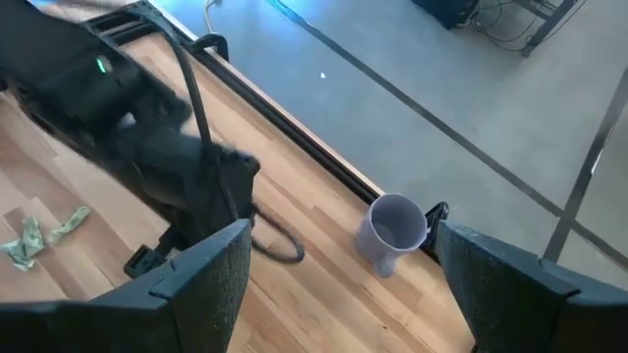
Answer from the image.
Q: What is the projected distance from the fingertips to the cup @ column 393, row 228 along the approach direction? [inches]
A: 13.7 inches.
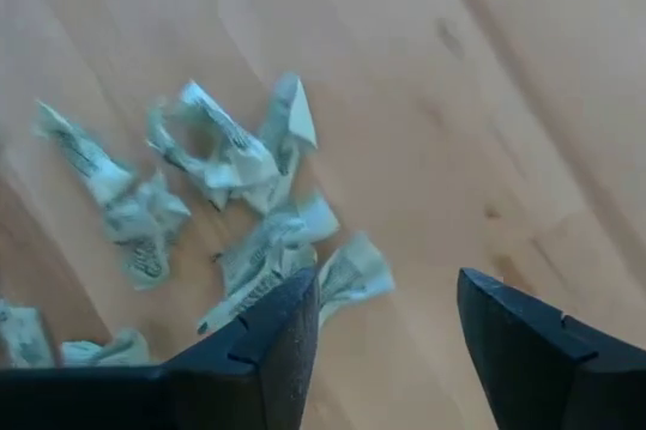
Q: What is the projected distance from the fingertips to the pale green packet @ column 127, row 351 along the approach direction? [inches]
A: 2.2 inches.
